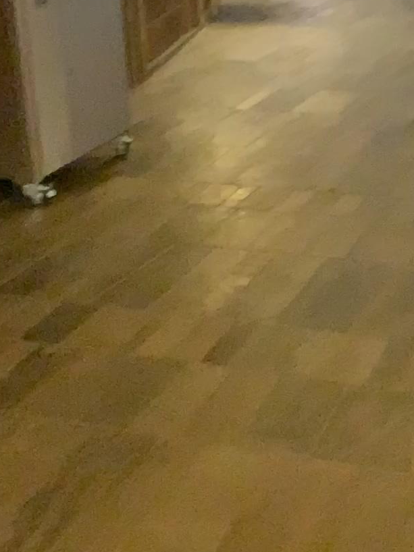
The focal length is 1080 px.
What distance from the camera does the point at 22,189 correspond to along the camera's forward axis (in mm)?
4851

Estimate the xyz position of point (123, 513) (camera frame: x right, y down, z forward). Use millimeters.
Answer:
(-192, 557, 2638)

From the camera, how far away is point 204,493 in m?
2.69

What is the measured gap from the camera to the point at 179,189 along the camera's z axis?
16.2 ft

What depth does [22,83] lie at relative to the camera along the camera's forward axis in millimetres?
4585

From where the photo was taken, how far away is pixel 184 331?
3534mm

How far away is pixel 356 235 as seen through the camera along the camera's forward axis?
4.25 m

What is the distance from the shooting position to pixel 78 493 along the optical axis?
8.97ft

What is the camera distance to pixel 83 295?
12.7ft

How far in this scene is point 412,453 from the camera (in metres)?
2.80

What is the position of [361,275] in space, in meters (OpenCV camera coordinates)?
(0.56, 0.00, 3.87)
